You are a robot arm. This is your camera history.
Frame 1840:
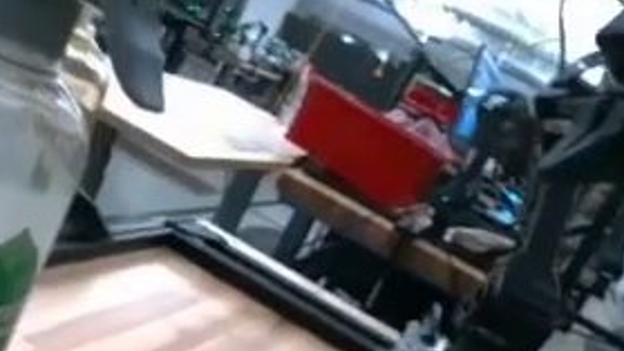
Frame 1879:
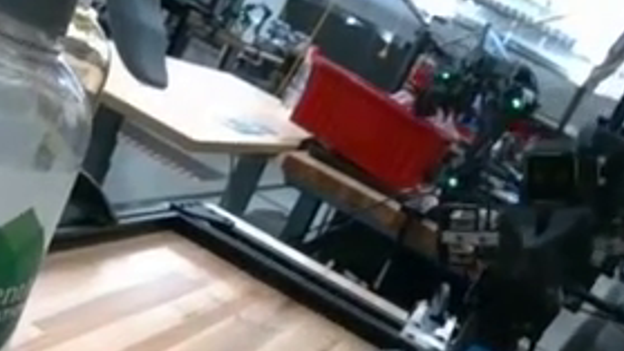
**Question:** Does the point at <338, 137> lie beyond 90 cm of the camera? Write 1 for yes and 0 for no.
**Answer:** 1

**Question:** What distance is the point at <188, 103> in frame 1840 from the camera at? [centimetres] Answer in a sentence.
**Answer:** Looking through the camera, the point at <188, 103> in frame 1840 is about 223.9 cm away.

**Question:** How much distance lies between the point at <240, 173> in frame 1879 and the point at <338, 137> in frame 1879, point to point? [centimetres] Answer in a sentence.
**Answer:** The distance separating the point at <240, 173> in frame 1879 and the point at <338, 137> in frame 1879 is roughly 69.2 cm.

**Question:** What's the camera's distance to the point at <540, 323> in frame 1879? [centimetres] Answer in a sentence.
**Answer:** The range from the camera to the point at <540, 323> in frame 1879 is 71.1 cm.

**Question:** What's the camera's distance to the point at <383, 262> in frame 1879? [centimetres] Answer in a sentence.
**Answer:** The point at <383, 262> in frame 1879 sits 216.5 cm from the camera.

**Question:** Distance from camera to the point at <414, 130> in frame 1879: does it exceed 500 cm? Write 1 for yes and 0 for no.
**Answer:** 0

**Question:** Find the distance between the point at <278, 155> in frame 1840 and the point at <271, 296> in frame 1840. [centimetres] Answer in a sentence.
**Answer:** The 3D distance between the point at <278, 155> in frame 1840 and the point at <271, 296> in frame 1840 comes to 128.5 cm.

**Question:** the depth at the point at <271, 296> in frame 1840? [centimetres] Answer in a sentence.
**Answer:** The point at <271, 296> in frame 1840 has a depth from the camera of 79.6 cm.

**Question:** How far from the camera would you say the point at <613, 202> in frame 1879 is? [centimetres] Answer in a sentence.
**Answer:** From where the picture was taken, the point at <613, 202> in frame 1879 is about 60.8 cm away.

